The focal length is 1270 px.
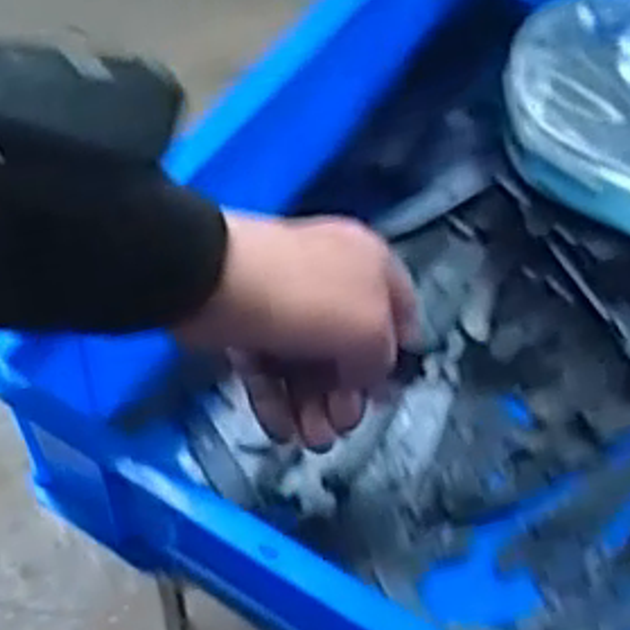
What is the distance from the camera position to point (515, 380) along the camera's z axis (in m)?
0.633

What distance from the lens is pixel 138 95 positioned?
1.208ft

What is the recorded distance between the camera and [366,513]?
23.39 inches

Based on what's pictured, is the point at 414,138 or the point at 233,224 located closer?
the point at 233,224

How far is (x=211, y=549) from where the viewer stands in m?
0.478

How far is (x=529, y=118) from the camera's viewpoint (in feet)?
2.109

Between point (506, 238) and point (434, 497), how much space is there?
148 mm

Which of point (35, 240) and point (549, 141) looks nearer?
point (35, 240)

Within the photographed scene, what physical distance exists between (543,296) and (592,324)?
0.029 metres

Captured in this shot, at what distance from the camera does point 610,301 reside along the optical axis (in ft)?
2.121

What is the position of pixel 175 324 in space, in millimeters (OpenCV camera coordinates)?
(-49, 3, 441)

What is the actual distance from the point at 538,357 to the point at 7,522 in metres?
0.769

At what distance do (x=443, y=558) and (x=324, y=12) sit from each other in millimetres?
255

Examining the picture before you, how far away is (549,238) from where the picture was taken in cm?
66.1

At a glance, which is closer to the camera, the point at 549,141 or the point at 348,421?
the point at 348,421

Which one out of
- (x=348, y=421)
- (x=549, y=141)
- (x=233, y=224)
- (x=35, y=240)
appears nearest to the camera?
(x=35, y=240)

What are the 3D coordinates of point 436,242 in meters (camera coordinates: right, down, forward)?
(0.063, -0.037, 0.673)

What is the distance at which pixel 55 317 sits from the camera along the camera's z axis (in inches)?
16.27

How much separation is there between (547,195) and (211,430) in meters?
0.209

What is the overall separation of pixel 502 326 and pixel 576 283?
44 mm

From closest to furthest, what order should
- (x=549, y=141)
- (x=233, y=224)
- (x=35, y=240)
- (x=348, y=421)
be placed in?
(x=35, y=240) < (x=233, y=224) < (x=348, y=421) < (x=549, y=141)

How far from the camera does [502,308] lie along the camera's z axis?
0.655 m

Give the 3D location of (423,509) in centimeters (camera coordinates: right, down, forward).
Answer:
(5.2, 9.3, 60.2)
